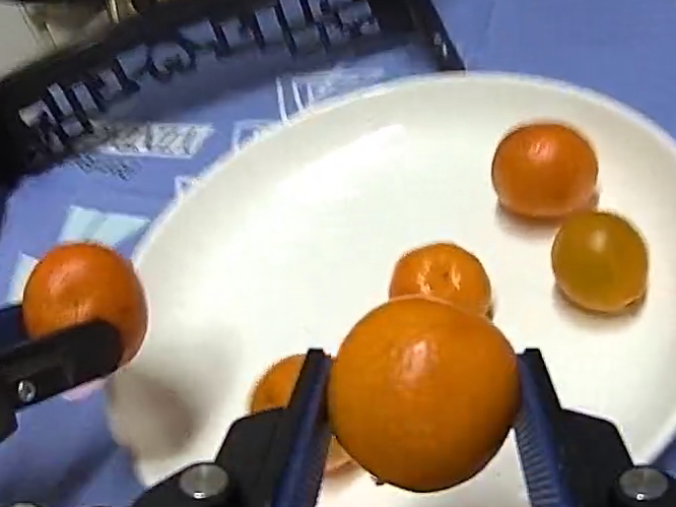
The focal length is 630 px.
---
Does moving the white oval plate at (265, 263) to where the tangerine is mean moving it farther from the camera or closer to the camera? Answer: Closer
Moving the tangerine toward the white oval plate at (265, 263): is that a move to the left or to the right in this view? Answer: Left
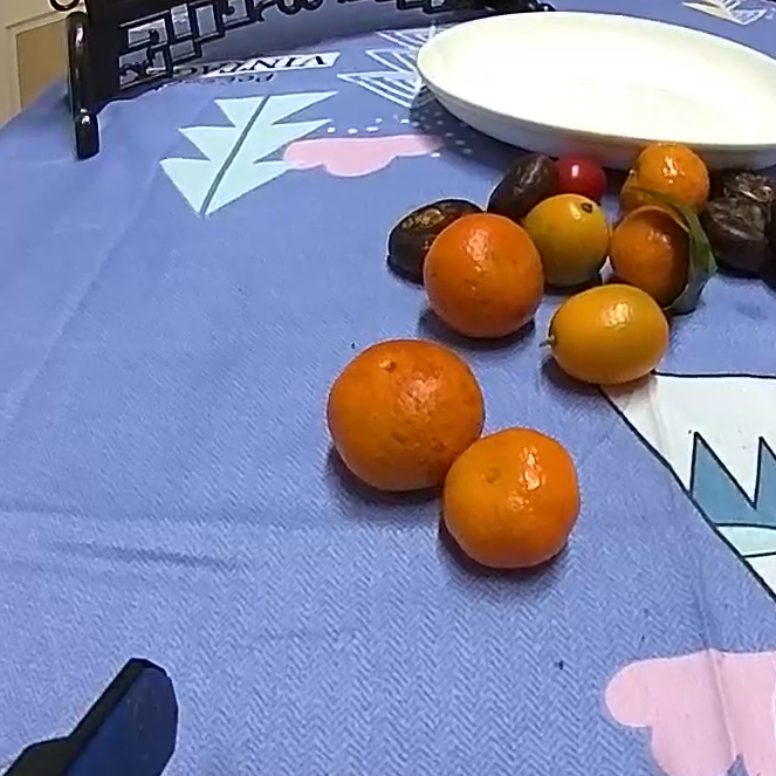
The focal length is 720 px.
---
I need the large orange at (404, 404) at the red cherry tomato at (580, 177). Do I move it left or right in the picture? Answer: Right
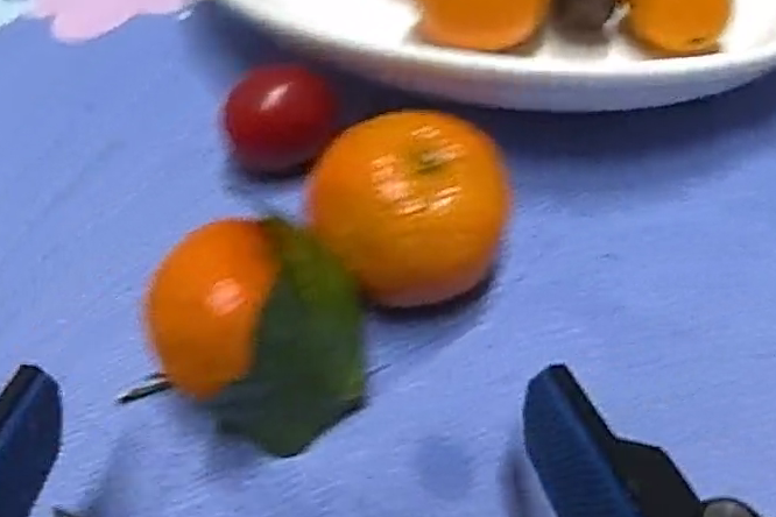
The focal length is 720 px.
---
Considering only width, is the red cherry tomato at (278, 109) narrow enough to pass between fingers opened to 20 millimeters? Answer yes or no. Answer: No
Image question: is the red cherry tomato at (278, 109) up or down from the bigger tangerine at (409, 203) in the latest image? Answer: Up
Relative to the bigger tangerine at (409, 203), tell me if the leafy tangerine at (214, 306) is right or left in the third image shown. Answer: Left
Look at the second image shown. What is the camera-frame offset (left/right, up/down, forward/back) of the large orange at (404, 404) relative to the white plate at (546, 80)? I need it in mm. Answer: Left 65 millimeters / down 237 millimeters / back 238 millimeters
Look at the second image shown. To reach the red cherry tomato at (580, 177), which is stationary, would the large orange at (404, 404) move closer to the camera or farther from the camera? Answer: Farther
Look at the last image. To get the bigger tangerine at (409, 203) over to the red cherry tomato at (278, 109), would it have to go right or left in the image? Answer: Left
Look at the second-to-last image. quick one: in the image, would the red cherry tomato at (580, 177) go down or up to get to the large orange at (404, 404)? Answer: Down
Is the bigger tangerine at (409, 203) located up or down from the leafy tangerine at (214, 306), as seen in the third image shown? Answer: Up
